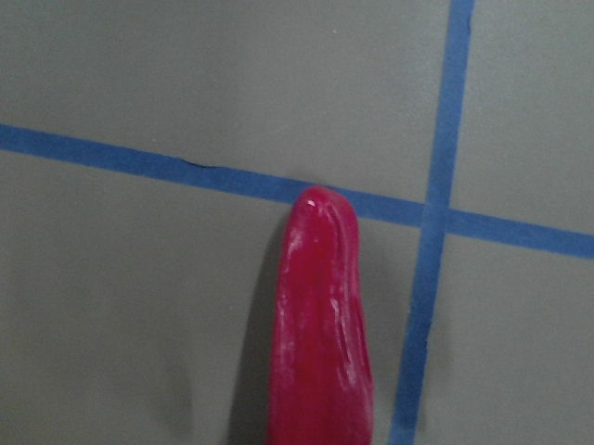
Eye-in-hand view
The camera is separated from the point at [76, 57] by 17.2 centimeters.
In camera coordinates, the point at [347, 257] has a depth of 14.9 centimeters.
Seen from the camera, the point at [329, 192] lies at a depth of 15.6 centimeters.
